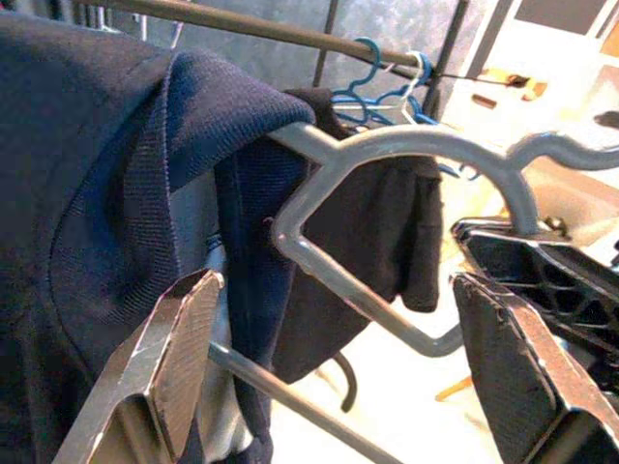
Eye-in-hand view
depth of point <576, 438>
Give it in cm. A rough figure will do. Estimated at 6 centimeters.
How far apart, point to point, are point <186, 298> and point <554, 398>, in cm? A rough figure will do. Straight line: 7 centimeters.
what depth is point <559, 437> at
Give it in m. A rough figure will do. That's 0.07 meters.
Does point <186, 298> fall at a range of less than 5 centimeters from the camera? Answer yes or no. No.
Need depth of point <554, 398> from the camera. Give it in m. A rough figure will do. It's roughly 0.07 meters from the lens.
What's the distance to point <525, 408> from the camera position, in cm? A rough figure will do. Looks like 7 centimeters.
